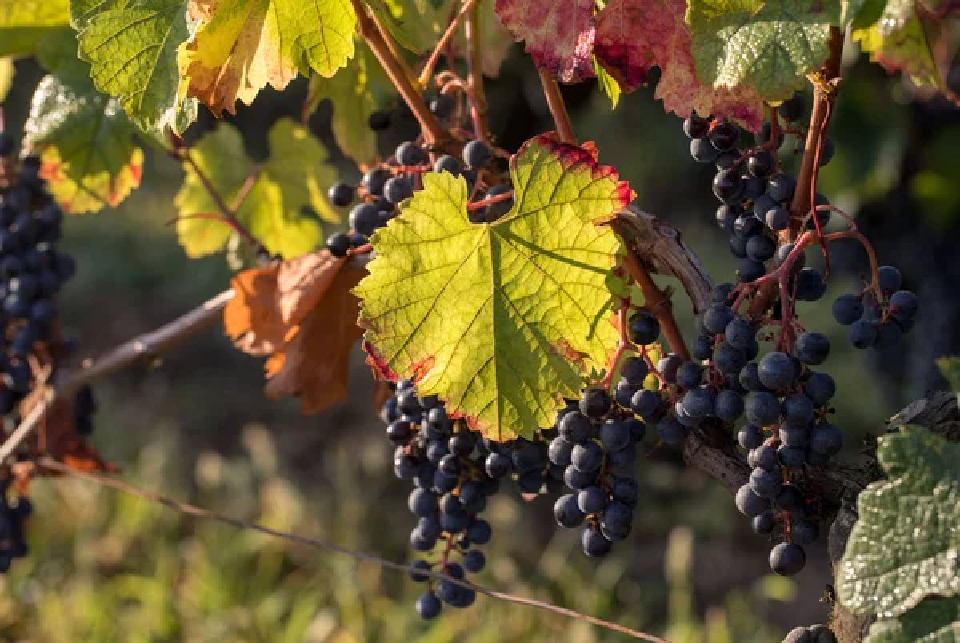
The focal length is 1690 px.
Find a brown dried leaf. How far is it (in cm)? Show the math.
Pixel: (320, 347)
Opposite edges: (301, 411), (359, 263)
Size in pixels = sqrt((359 - 301)**2 + (411 - 263)**2) = 159 px
Actual size ~ 7.4 cm
Depth = focal length * actual size / size in pixels = 1690 * 7.4 / 159 = 78.7 cm
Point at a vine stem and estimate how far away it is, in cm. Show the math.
Pixel: (816, 133)
Opposite edges: (792, 239), (839, 29)
Size in pixels = sqrt((839 - 792)**2 + (239 - 29)**2) = 215 px
Actual size ~ 7.8 cm
Depth = focal length * actual size / size in pixels = 1690 * 7.8 / 215 = 61.3 cm
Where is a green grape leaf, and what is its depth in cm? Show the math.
Pixel: (500, 290)
Opposite edges: (420, 389), (599, 165)
Size in pixels = sqrt((599 - 420)**2 + (389 - 165)**2) = 287 px
Actual size ~ 10.6 cm
Depth = focal length * actual size / size in pixels = 1690 * 10.6 / 287 = 62.4 cm
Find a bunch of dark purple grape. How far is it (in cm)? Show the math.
Pixel: (792, 354)
Opposite edges: (778, 109), (778, 570)
Size in pixels = 570 - 109 = 461 px
Actual size ~ 17.1 cm
Depth = focal length * actual size / size in pixels = 1690 * 17.1 / 461 = 62.7 cm
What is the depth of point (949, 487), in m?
0.54
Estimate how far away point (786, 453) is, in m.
0.62
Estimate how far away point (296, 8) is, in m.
0.64
